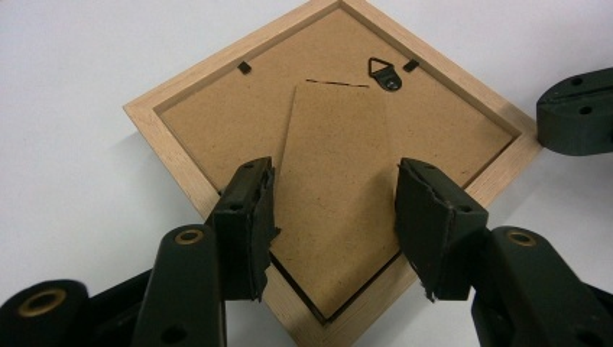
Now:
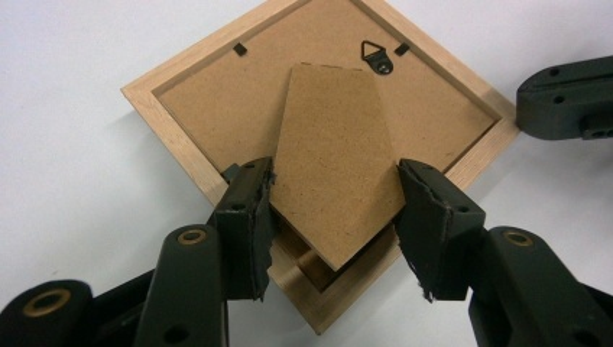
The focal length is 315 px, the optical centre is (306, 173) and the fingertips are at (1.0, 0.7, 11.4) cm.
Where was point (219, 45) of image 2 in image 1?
[223, 63]
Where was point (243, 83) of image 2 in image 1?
[246, 100]
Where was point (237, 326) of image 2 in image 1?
out of view
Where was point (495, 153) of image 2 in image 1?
[515, 171]
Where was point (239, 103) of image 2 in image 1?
[241, 120]
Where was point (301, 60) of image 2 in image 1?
[306, 77]
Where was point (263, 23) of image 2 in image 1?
[269, 42]
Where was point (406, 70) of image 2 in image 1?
[416, 86]
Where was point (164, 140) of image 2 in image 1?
[161, 157]
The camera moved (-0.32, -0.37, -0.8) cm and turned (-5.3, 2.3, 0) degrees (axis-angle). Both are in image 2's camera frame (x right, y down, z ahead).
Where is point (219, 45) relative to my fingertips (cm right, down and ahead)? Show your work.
Match in image 1: (223, 63)
Lens distortion: small
With the camera's turn undone = (223, 63) rotated by (5.3, -2.3, 0) degrees = (206, 28)
Disparity in y = 28 - 45 = -17 px
Pixels from centre = 28 - 173 = -145 px
Depth = (focal length · move down - pixels from centre · move ahead) / disparity = (315 · (-0.37) - (-145) · (-0.8)) / (-17) = (-116.55 - 116) / (-17) = -232.55 / (-17) = 13.7 cm
Right of the camera = (x - centre x) · depth / focal length = (219 - 306) · 13.7 / 315 = -3.8 cm
Down from the camera = (y - centre y) · depth / focal length = (45 - 173) · 13.7 / 315 = -5.6 cm
Offset = (right, down, depth) - fingertips = (-3.8, -5.6, 13.7) - (1.0, 0.7, 11.4) = (-4.8, -6.3, 2.3) cm
Would closing now pinch that exact spot? no
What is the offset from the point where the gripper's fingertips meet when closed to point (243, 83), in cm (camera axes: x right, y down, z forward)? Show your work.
Match in image 1: (246, 100)
Lens distortion: small
With the camera's turn undone = (246, 100) rotated by (5.3, -2.3, 0) degrees = (231, 68)
Disparity in y = 68 - 83 = -15 px
Pixels from centre = 68 - 173 = -105 px
Depth = (focal length · move down - pixels from centre · move ahead) / disparity = (315 · (-0.37) - (-105) · (-0.8)) / (-15) = (-116.55 - 84) / (-15) = -200.55 / (-15) = 13.4 cm
Right of the camera = (x - centre x) · depth / focal length = (243 - 306) · 13.4 / 315 = -2.7 cm
Down from the camera = (y - centre y) · depth / focal length = (83 - 173) · 13.4 / 315 = -3.8 cm
Offset = (right, down, depth) - fingertips = (-2.7, -3.8, 13.4) - (1.0, 0.7, 11.4) = (-3.7, -4.5, 2.0) cm
Would closing now pinch that exact spot? no
